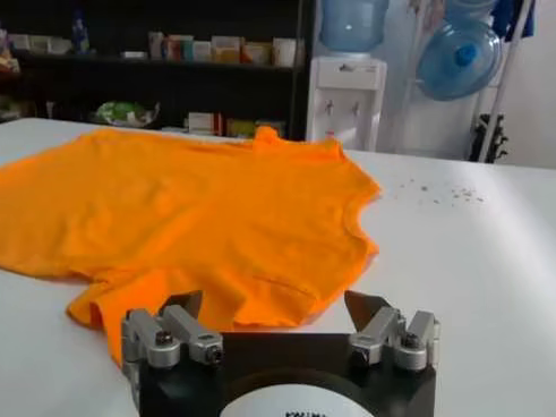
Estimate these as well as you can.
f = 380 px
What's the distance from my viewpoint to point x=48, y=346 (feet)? 0.8 feet
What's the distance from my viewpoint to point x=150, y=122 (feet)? 6.6 feet
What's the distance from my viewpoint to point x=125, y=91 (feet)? 6.9 feet
